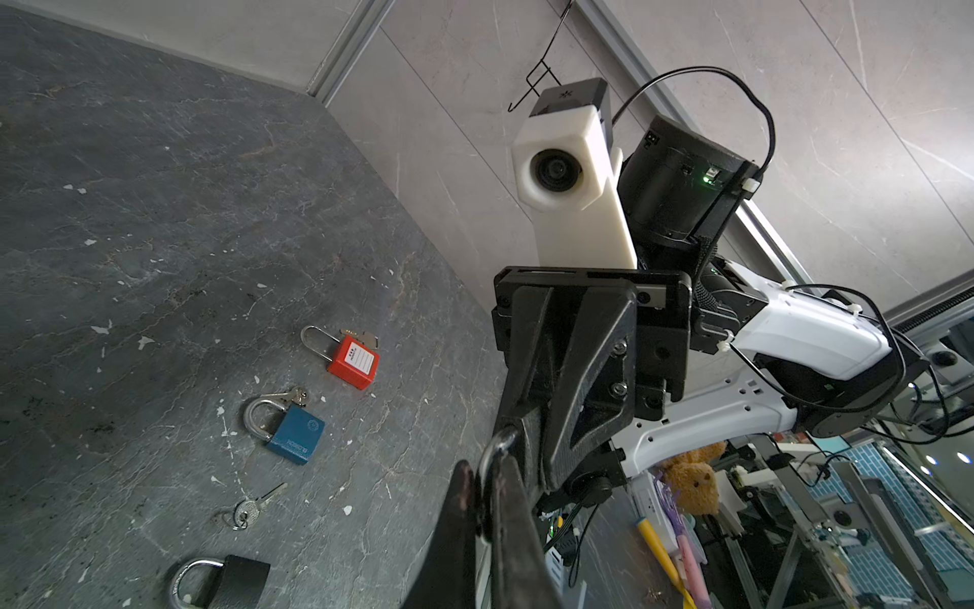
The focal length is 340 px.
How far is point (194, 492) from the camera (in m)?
0.233
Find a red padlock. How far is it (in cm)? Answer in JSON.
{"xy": [353, 364], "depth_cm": 36.6}
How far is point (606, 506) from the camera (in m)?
0.623
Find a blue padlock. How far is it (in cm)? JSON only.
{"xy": [296, 438], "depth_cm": 28.7}
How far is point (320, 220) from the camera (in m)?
0.492
